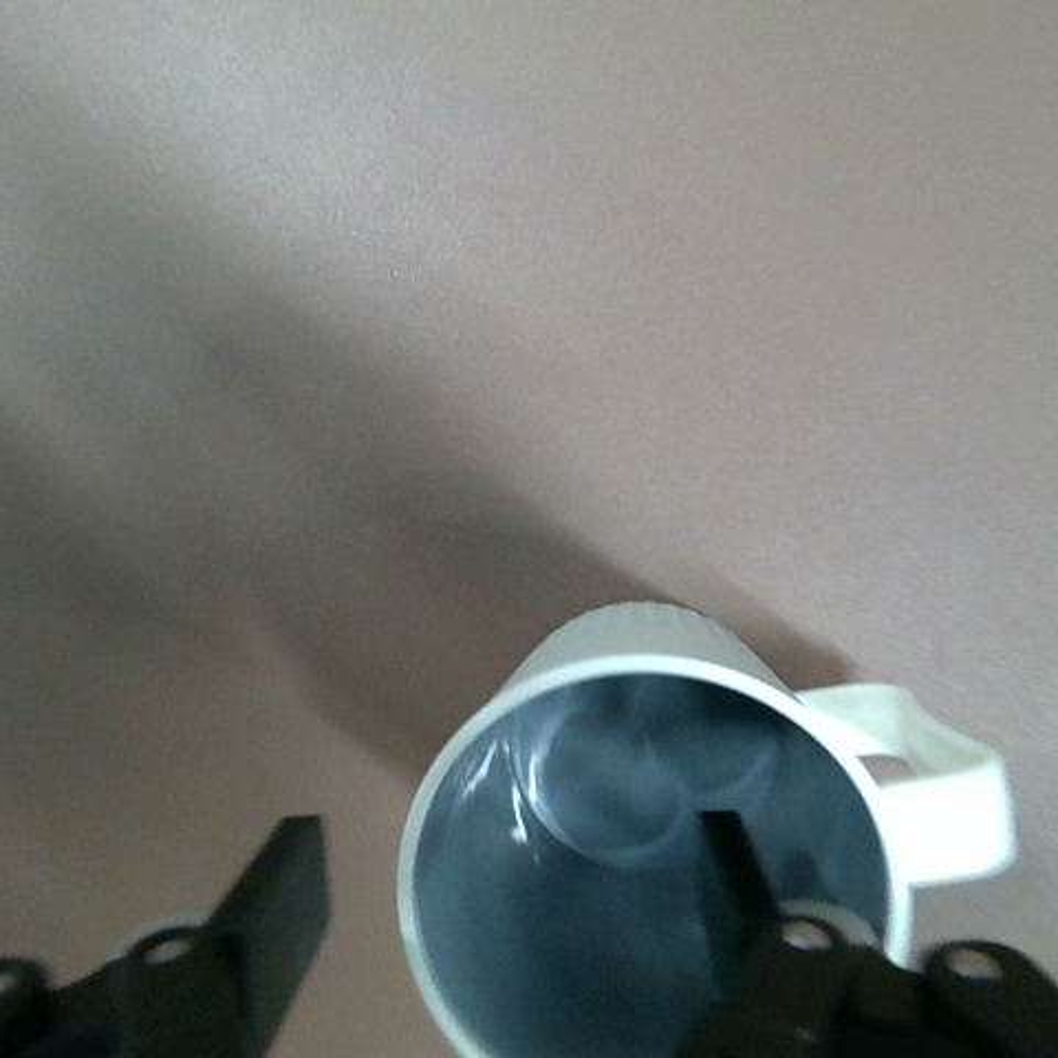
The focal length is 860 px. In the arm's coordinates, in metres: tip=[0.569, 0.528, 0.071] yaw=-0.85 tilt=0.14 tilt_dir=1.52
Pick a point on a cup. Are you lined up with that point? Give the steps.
Cup: at (552, 838)
Where the gripper would land: (545, 766)
Gap right in the picture ≈ 0.002 m
Gap up in the picture ≈ -0.018 m
Picture right, in the arm's axes = (cos(yaw), sin(yaw)) = (cos(-0.85), sin(-0.85)) = (0.660, -0.751)
Picture up, in the arm's axes = (-sin(yaw), cos(yaw)) = (0.751, 0.660)
Move = gap right × picture right + gap up × picture up = 0.002 × (0.660, -0.751) + (-0.018) × (0.751, 0.660) = (-0.012, -0.013) m
New position = tip + move = (0.569, 0.528) + (-0.012, -0.013) = (0.557, 0.515) m
Length of the move = √((-0.012)² + (-0.013)²) = 0.018 m
Lined up (within 0.02 m)? 0.018 < 0.02, so yes
